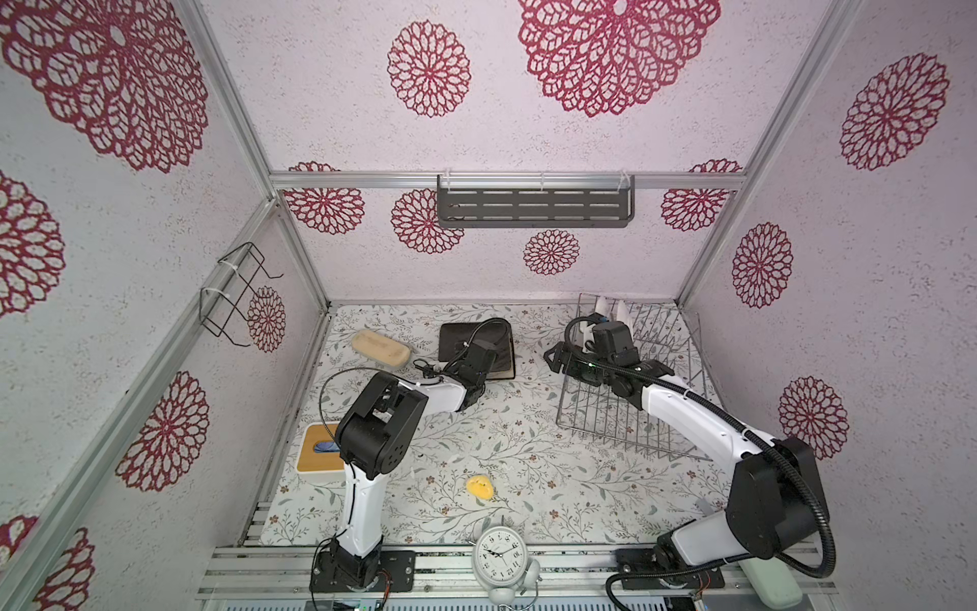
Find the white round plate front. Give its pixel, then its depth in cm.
(602, 303), 100.8 cm
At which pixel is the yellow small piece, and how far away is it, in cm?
(480, 485), 84.0 cm
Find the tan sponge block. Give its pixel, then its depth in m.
(371, 344), 1.076 m
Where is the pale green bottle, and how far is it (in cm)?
(774, 583), 71.8 cm
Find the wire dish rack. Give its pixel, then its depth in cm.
(674, 337), 115.0 cm
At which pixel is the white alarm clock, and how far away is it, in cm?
(500, 562), 73.2 cm
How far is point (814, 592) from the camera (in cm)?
73.8
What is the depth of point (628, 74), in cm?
78.5
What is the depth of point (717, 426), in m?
0.503
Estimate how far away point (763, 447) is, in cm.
46.1
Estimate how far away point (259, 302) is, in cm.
93.6
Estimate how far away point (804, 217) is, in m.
0.805
